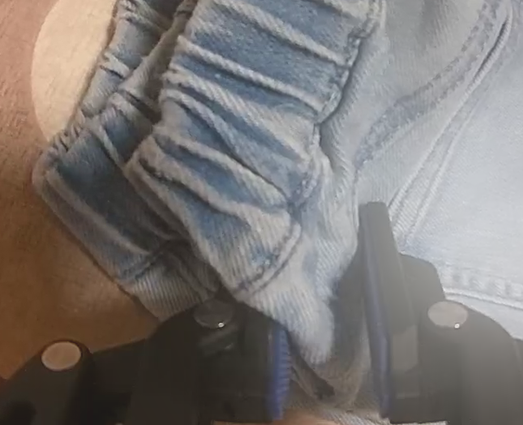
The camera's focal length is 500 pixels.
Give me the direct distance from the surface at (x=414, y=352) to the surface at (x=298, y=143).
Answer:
44 mm.
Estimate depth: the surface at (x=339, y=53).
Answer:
96 mm.
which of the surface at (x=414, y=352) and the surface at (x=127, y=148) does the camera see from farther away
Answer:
The surface at (x=127, y=148).
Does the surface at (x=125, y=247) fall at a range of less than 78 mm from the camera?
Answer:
No.
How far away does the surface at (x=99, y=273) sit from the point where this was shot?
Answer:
108 mm.
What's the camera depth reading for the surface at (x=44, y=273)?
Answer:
103 mm.
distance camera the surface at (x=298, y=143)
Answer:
93 mm.
